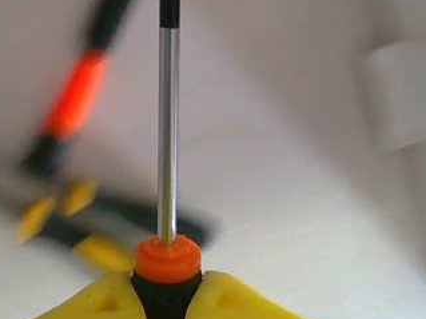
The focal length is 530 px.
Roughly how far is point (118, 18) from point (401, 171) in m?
0.165

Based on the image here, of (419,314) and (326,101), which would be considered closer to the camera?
(326,101)

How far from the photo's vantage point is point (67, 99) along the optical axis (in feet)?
0.623

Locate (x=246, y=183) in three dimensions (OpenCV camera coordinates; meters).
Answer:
(0.014, 0.010, 0.237)

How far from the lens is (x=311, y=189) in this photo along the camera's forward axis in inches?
9.96

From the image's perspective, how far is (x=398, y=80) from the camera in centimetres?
24.7

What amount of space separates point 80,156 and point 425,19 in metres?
0.160

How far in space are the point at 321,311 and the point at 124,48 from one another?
0.155 metres

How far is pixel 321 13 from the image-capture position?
0.245m

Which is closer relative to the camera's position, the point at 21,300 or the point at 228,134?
the point at 21,300

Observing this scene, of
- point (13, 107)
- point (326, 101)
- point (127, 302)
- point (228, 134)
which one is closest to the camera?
point (127, 302)

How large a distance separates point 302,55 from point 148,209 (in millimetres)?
100

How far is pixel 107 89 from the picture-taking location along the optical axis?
0.673ft

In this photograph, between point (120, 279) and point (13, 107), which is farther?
point (13, 107)

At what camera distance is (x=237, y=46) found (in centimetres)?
22.8

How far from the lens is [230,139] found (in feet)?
0.759

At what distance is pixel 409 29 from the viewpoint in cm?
24.7

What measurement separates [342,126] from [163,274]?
0.616 ft

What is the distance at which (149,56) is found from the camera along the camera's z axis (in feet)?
0.693

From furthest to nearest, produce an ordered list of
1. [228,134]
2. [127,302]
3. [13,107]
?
[228,134], [13,107], [127,302]

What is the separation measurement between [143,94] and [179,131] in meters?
0.022

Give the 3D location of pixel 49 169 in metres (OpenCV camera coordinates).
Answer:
(-0.061, 0.004, 0.191)

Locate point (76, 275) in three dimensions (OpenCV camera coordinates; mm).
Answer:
(-54, 46, 208)
